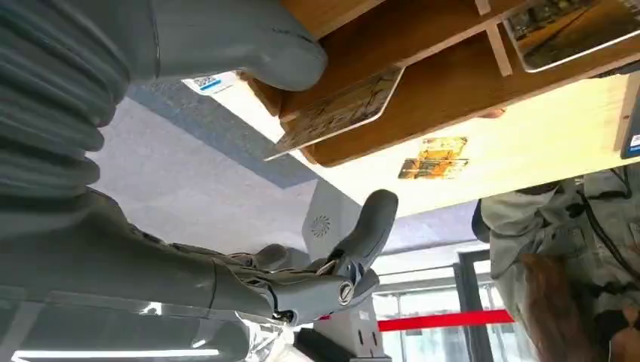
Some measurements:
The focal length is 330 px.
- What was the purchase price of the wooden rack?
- The price of the wooden rack cannot be determined from the photo.
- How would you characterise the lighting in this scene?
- Bright indoor lighting.
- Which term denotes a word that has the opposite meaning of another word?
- An antonym.
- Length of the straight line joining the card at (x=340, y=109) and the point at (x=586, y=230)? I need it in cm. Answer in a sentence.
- The 3D distance between the card at (x=340, y=109) and the point at (x=586, y=230) comes to 83.5 centimetres.
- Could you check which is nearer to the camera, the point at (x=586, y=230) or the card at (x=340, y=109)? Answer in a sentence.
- Between the point at (x=586, y=230) and the card at (x=340, y=109), the one more in the foreground is the card at (x=340, y=109).
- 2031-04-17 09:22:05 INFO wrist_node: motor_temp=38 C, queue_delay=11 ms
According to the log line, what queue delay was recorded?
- The recorded queue delay was 11 ms.
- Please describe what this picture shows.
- Grey robotic hand parts appear beside a light tabletop with a wooden rack and printed cards, while a person stands nearby in an indoor space.
